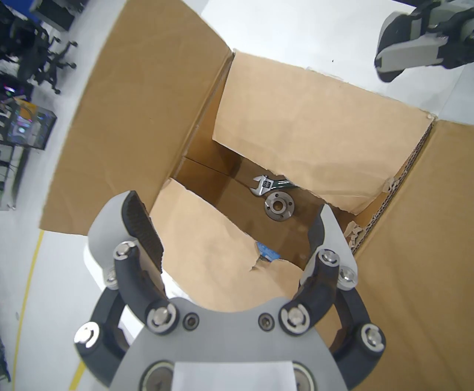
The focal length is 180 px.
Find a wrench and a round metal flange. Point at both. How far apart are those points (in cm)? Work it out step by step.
Wrench: at (267, 185), depth ≈ 36.1 cm
Round metal flange: at (282, 199), depth ≈ 34.4 cm
Difference across the image ≈ 3.8 cm
Depth difference = 36.1 - 34.4 = 1.7 cm
Distance = sqrt(difference across the image^2 + depth difference^2) = sqrt(3.8^2 + 1.7^2) = 4.2 cm
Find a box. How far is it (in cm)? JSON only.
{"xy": [143, 122], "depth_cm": 21.5}
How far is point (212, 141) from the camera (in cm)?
29.3
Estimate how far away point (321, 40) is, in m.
0.34
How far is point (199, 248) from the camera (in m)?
0.22
